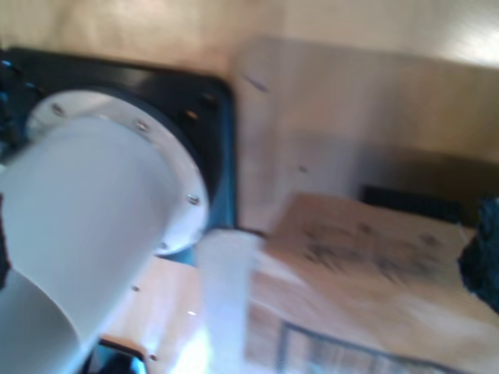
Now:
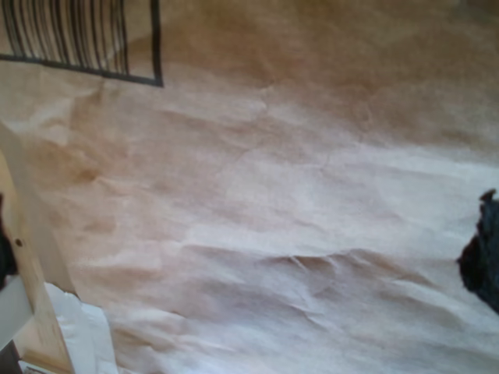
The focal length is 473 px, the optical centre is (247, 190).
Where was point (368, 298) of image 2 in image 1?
out of view
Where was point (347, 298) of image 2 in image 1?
out of view
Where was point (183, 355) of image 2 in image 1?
out of view
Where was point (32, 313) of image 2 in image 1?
out of view
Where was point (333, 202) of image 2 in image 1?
out of view
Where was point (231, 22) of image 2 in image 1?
out of view
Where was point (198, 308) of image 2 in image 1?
out of view
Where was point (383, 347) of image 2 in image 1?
out of view
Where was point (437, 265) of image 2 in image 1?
out of view
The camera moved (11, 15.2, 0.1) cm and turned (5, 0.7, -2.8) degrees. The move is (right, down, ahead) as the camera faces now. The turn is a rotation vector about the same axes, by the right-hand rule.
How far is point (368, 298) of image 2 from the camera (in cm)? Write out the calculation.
Match in image 1: out of view, so can't triangulate
Estimated depth ≈ 23.4 cm
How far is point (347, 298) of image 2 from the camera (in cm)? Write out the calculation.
Match in image 1: out of view, so can't triangulate
Estimated depth ≈ 23.9 cm
